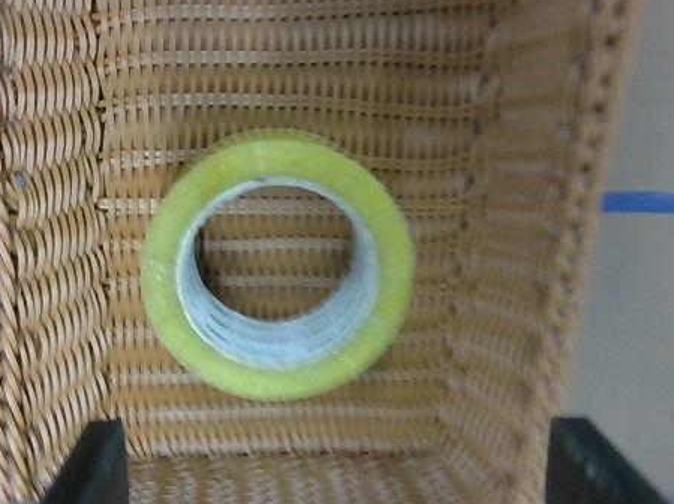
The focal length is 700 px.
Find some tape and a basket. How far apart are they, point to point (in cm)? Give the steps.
Tape: at (297, 356), depth: about 30.0 cm
Basket: at (447, 42), depth: about 30.6 cm
Offset in the image plane: about 15.1 cm
Depth offset = 30.6 - 30.0 = 0.6 cm
Straight-line distance = sqrt(offset in the image plane^2 + depth offset^2) = sqrt(15.1^2 + 0.6^2) = 15.1 cm
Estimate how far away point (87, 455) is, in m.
0.125
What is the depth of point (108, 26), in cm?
30.3
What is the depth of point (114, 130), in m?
0.316
